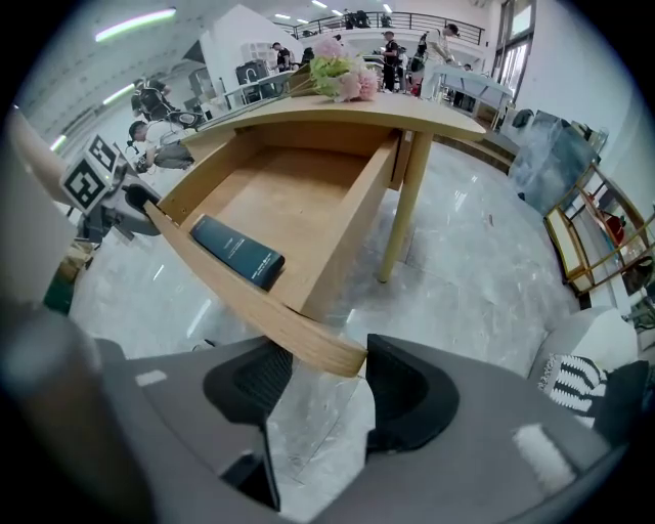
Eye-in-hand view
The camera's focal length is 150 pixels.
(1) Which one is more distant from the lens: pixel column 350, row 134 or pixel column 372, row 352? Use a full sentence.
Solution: Depth comparison of pixel column 350, row 134 and pixel column 372, row 352: the farther is pixel column 350, row 134.
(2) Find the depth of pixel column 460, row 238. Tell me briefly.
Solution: The camera is separated from pixel column 460, row 238 by 56cm.
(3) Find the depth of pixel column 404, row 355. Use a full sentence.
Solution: The range from the camera to pixel column 404, row 355 is 7cm.
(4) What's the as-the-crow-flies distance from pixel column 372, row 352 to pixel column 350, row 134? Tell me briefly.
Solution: Straight-line distance, pixel column 372, row 352 to pixel column 350, row 134: 31cm.
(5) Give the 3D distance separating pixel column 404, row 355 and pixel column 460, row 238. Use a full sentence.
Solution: Between pixel column 404, row 355 and pixel column 460, row 238, the distance is 75cm.
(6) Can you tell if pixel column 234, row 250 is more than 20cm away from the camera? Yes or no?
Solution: No.
